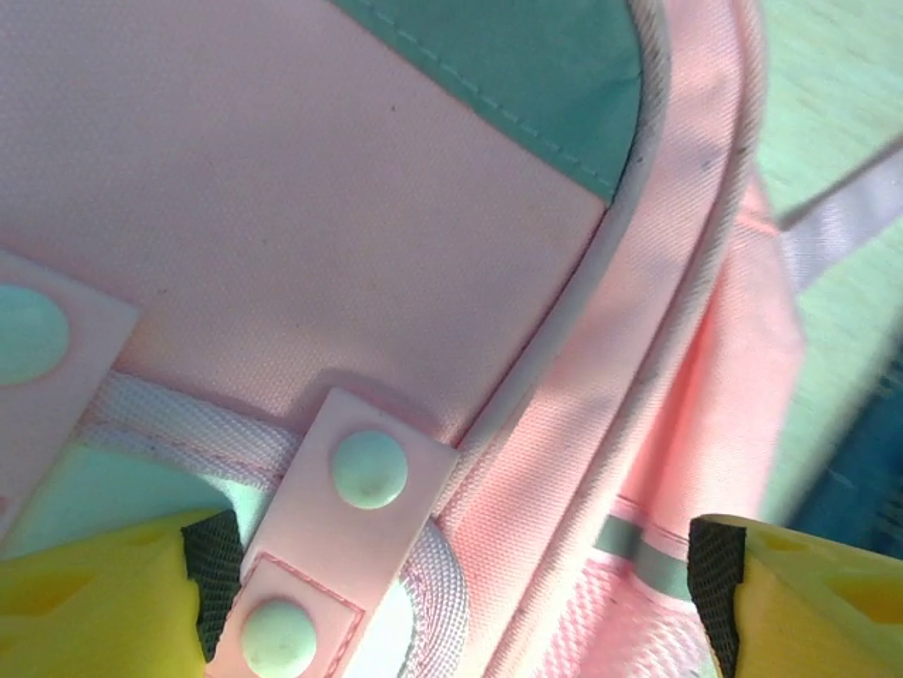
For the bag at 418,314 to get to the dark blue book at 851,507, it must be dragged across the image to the right.
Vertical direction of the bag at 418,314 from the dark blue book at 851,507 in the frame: up
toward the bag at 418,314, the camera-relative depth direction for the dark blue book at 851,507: closer
